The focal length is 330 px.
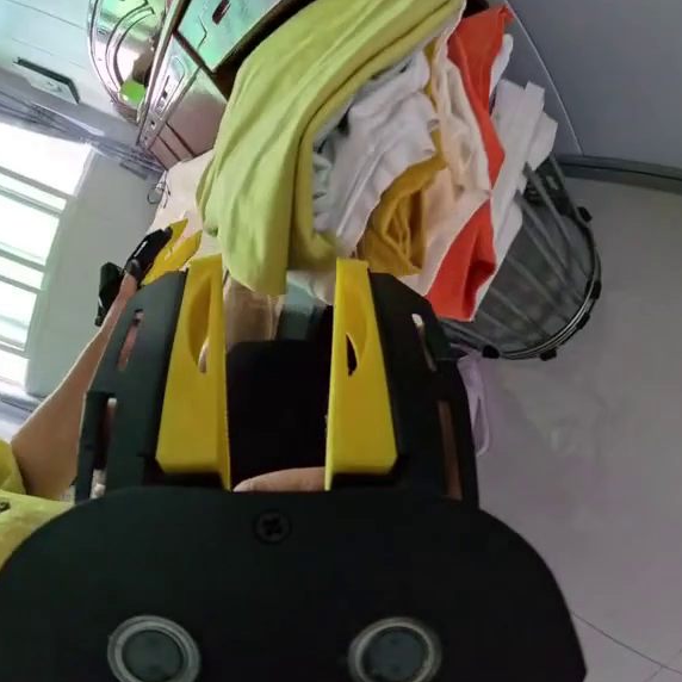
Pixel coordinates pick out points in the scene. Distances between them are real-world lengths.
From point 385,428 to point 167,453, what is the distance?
0.046m

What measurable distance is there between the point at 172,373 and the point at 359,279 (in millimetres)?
62

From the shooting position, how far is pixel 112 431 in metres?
0.063

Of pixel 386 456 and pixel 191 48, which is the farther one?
pixel 191 48

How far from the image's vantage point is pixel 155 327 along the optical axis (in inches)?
3.18

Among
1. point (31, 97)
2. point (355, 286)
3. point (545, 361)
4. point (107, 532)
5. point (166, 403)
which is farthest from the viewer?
point (31, 97)

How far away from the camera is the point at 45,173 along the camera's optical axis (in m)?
1.904

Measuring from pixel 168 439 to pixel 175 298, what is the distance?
0.043 m

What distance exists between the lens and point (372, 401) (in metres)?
0.077

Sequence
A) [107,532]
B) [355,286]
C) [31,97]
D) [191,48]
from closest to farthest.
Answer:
[107,532] < [355,286] < [191,48] < [31,97]

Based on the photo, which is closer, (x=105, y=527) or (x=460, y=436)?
(x=105, y=527)

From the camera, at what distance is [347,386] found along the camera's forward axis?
0.079 meters

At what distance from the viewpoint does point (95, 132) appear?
1940 mm

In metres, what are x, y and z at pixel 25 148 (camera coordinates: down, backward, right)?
(-1.555, -1.679, -2.694)

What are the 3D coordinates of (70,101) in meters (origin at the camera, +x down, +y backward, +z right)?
(-1.850, -1.610, -2.133)

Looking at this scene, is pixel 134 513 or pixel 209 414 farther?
pixel 209 414

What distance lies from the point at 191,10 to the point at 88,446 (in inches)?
24.24

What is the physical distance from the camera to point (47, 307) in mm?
2362

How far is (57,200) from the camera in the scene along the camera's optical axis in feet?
6.808

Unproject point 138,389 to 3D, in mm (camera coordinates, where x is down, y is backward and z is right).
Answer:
(13, -69, -46)

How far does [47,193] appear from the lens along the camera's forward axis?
6.535 ft

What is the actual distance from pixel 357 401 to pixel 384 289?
0.040m
